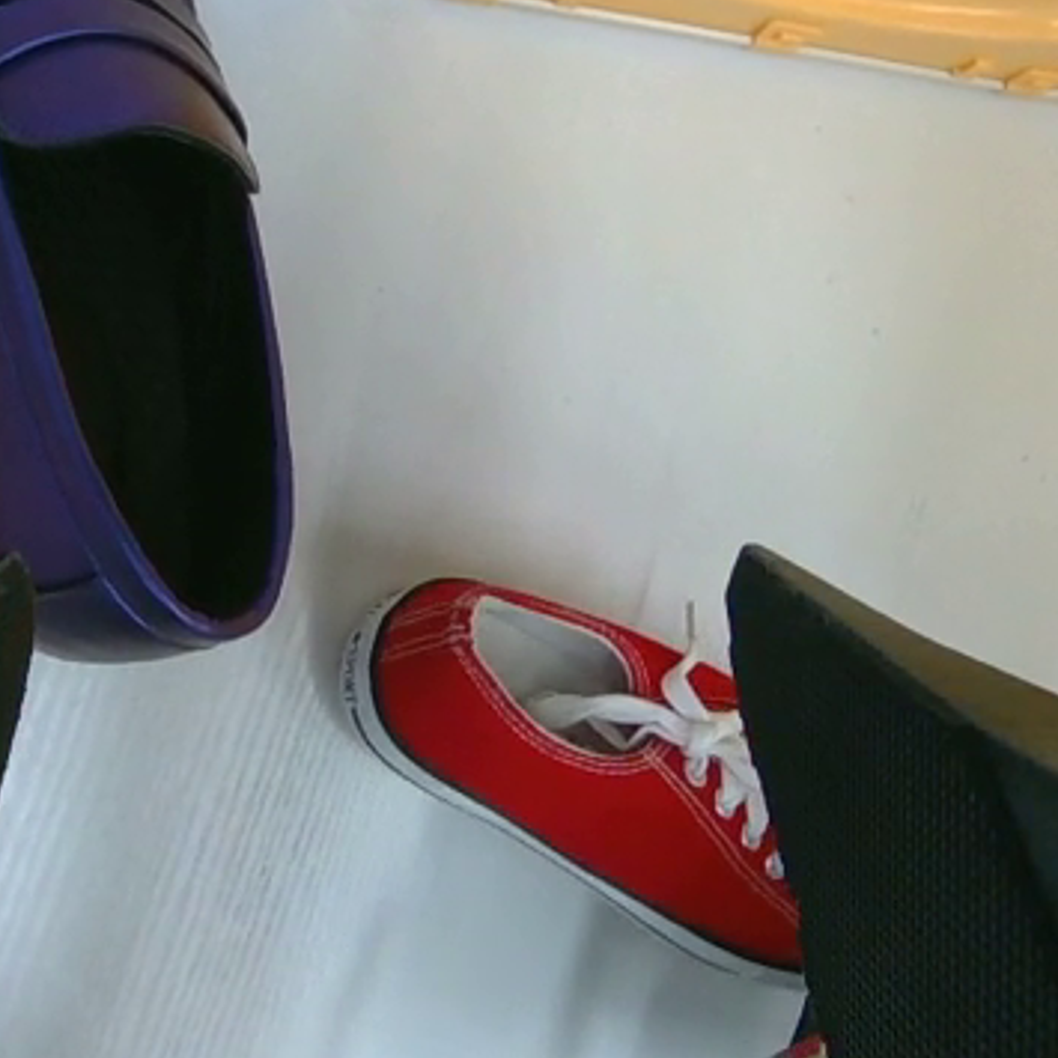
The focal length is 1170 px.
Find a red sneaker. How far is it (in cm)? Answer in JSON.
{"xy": [567, 728], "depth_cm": 36.9}
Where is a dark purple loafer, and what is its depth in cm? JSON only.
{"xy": [90, 484], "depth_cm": 25.5}
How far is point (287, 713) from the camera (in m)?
0.382
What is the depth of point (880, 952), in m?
0.102
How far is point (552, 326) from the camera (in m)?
0.419
